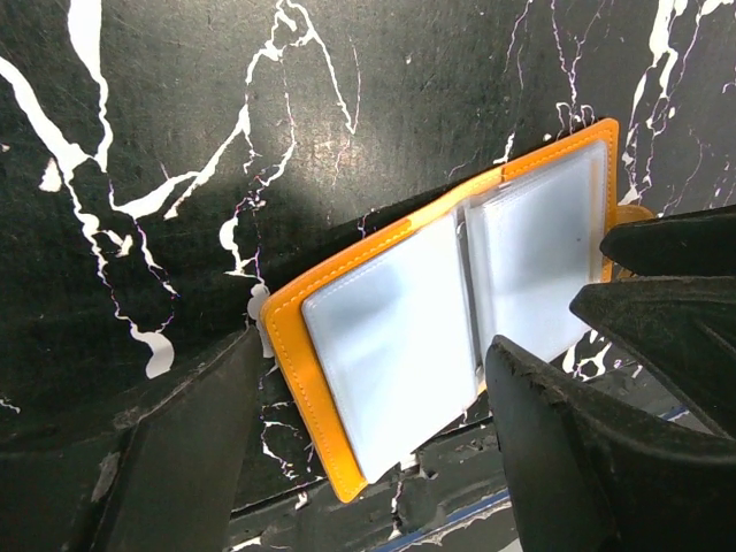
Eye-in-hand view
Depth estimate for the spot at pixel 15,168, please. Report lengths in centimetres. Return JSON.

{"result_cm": 11}

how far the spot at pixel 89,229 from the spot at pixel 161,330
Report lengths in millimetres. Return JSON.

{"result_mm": 36}

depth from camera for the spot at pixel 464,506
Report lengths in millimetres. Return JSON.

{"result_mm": 278}

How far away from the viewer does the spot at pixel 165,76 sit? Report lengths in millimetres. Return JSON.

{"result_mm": 120}

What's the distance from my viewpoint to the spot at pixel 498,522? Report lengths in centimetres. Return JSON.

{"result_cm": 30}

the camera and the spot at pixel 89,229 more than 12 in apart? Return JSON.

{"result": false}

